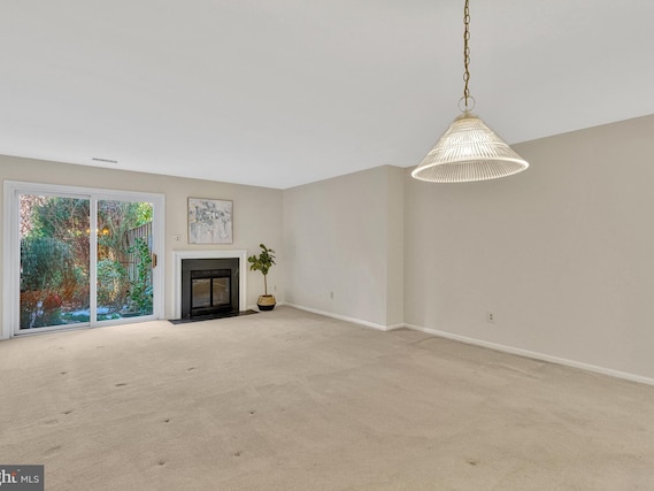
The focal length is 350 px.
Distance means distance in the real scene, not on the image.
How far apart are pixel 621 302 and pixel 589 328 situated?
1.24ft

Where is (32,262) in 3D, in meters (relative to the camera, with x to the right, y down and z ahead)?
(-4.11, 0.24, 4.90)

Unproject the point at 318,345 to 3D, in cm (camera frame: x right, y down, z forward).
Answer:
(-10, 124, 430)

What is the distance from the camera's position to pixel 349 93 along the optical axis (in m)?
2.69

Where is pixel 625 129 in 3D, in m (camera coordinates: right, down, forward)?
(2.79, -1.08, 3.19)

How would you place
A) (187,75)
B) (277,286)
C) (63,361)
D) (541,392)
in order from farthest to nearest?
(277,286), (63,361), (541,392), (187,75)

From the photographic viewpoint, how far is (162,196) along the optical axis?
231 inches

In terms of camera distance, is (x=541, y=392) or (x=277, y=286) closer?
(x=541, y=392)

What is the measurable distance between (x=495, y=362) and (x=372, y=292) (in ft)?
6.67

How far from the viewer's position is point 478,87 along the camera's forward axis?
258cm

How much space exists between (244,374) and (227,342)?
1.24 m

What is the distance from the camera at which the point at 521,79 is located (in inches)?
96.4

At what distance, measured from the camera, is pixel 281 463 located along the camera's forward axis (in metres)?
1.97

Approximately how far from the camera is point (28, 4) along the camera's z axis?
1713mm

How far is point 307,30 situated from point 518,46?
1250mm

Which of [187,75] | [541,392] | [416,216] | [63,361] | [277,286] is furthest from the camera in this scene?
[277,286]

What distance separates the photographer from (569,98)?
2752mm

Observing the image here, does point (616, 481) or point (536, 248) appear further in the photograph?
point (536, 248)

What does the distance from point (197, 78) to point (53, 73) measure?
3.14 ft

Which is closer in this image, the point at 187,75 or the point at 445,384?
the point at 187,75

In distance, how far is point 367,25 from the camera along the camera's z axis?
187 centimetres

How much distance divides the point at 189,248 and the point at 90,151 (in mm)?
2216

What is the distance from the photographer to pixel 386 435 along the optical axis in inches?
88.7
